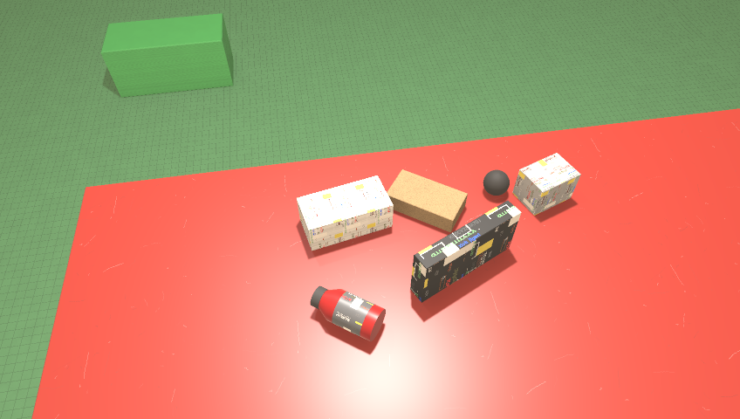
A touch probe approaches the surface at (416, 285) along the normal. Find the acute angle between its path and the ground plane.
0 deg
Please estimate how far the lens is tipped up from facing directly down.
39 deg
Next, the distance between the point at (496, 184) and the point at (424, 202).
4.8 in
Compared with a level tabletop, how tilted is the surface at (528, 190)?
90 deg
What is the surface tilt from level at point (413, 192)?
0 deg
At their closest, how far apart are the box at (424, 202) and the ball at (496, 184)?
1.6 in
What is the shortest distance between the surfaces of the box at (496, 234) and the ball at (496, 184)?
2.9 in
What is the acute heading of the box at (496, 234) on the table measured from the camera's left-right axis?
34 deg
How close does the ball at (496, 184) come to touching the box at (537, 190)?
0.3 in
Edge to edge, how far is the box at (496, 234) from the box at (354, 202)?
4.3 in
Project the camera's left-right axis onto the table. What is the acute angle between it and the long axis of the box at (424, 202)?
28 deg
